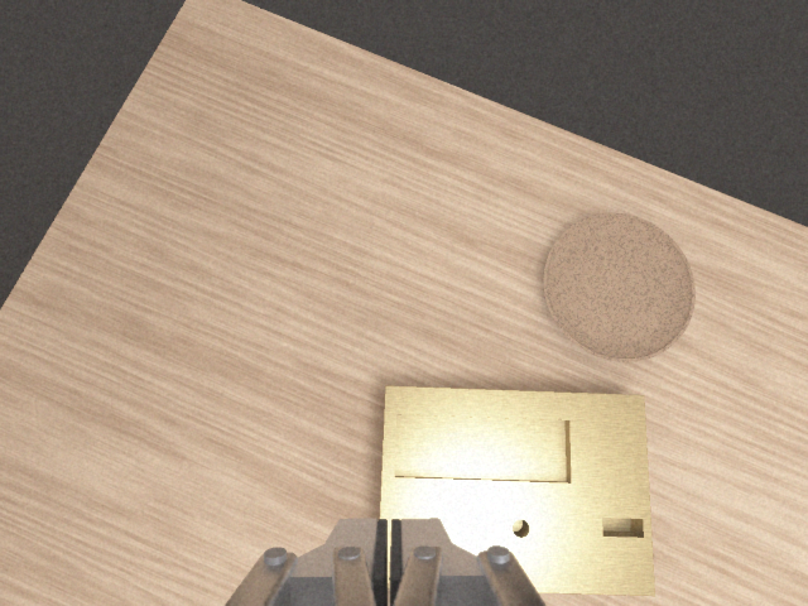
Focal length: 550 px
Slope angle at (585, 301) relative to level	0°
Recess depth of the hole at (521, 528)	0.9 in
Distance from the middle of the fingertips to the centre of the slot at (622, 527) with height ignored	7.3 in
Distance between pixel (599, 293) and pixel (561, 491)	6.9 in
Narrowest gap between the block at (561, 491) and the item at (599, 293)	1.1 in
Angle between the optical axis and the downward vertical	12°
